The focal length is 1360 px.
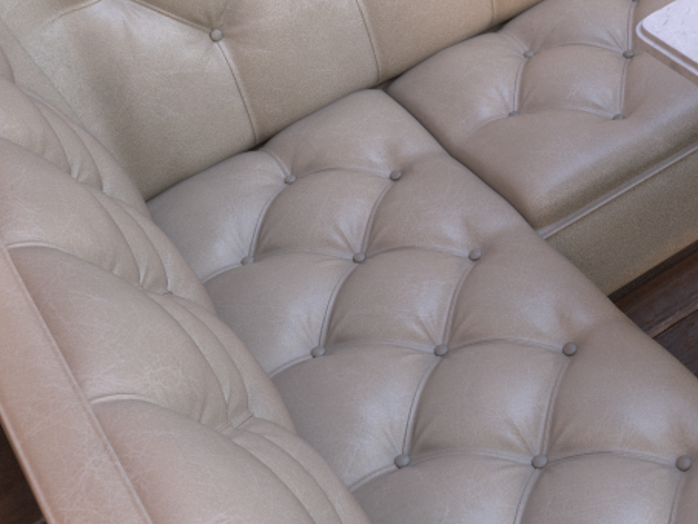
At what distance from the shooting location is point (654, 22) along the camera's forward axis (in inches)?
65.5

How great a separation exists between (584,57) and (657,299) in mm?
419

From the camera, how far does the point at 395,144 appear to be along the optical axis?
2.20m

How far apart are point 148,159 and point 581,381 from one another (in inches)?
32.5

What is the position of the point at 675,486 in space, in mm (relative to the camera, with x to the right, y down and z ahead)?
(389, 267, 1639)

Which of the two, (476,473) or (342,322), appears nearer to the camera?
(476,473)

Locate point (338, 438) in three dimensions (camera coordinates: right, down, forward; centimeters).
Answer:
(-1, 22, 180)

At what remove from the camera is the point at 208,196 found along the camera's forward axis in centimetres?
219

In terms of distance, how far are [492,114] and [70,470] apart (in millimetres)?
1263

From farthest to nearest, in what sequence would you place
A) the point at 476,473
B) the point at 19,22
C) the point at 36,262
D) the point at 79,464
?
the point at 19,22 > the point at 476,473 > the point at 36,262 > the point at 79,464

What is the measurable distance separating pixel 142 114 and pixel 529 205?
24.4 inches

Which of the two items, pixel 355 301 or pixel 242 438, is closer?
pixel 242 438

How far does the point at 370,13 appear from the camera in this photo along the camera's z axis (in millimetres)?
2280

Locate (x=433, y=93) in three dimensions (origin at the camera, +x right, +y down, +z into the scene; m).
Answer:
(0.14, -0.28, 2.28)

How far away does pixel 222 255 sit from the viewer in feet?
6.99

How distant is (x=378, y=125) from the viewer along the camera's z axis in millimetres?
2221

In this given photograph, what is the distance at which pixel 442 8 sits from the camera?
2.31m

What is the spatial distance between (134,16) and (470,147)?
0.56 metres

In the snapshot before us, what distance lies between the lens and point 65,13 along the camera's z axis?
6.90ft

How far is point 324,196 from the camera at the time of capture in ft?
6.96

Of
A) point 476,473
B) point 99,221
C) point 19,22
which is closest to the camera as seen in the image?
point 99,221

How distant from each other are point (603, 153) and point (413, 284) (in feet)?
1.23

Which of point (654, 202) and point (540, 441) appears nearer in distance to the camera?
point (540, 441)
